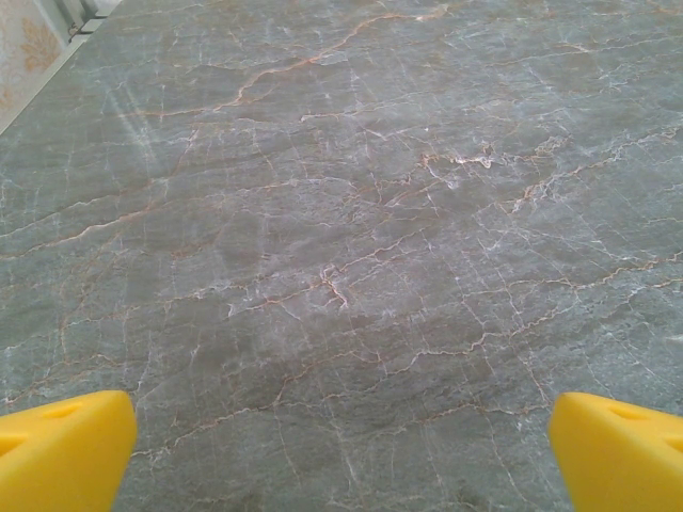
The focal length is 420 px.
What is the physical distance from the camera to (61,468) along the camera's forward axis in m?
0.071

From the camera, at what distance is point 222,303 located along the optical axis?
0.599 ft

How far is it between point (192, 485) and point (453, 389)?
9.7cm

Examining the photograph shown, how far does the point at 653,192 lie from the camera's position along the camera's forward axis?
0.203 meters

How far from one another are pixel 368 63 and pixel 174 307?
0.210 metres

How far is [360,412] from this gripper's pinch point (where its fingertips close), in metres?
0.062

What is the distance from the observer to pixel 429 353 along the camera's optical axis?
163 mm

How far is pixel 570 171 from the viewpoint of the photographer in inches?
8.48

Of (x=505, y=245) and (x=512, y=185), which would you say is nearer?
(x=505, y=245)

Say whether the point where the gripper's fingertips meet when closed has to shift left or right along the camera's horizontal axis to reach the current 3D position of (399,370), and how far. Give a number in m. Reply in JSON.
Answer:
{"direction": "right", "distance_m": 0.023}

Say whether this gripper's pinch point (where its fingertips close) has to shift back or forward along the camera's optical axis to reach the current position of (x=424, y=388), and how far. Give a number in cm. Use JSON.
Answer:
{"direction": "forward", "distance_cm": 6.1}

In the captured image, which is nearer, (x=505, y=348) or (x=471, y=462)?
(x=471, y=462)

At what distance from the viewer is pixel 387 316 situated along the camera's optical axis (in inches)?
6.83

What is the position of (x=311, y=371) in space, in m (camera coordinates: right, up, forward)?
(-0.010, -0.044, 0.162)

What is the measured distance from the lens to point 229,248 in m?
0.201

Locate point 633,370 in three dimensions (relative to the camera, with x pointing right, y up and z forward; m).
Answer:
(0.110, -0.042, 0.154)

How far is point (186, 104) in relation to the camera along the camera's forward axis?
0.275 metres

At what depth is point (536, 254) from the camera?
18.7 cm

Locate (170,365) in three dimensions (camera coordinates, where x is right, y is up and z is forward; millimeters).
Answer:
(-66, -43, 167)

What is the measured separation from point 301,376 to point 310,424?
0.060ft

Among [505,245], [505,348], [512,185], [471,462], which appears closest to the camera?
[471,462]

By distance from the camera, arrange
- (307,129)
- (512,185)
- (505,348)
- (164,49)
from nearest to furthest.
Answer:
(505,348), (512,185), (307,129), (164,49)

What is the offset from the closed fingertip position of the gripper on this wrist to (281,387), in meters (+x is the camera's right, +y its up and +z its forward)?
(-0.022, -0.015, 0.065)

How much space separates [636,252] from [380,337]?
0.121 m

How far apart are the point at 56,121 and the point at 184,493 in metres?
0.255

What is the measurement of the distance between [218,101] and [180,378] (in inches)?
7.32

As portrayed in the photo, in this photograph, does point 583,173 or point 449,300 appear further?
point 583,173
